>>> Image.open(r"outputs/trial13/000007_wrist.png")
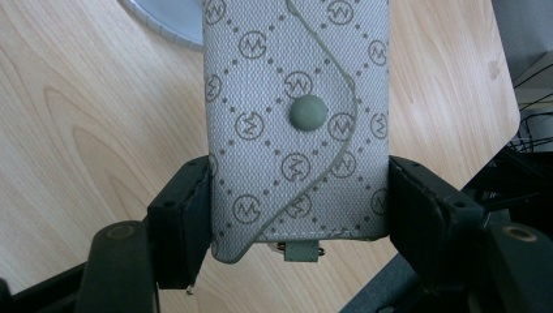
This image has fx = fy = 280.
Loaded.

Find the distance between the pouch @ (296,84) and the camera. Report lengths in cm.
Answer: 8.3 cm
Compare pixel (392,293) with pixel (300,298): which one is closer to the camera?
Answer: pixel (300,298)
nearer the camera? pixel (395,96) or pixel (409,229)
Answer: pixel (409,229)
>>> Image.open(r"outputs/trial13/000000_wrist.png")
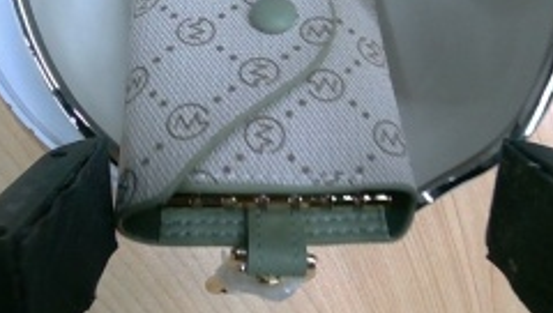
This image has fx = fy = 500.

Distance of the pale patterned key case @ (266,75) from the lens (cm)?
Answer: 9.0 cm
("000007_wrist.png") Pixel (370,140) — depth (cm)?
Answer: 8.5 cm
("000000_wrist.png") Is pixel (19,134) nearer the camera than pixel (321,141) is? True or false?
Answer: false
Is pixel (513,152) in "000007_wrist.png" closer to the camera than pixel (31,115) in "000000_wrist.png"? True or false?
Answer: false
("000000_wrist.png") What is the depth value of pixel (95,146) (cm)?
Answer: 8.5 cm
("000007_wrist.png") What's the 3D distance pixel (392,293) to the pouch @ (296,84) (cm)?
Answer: 133.1 cm
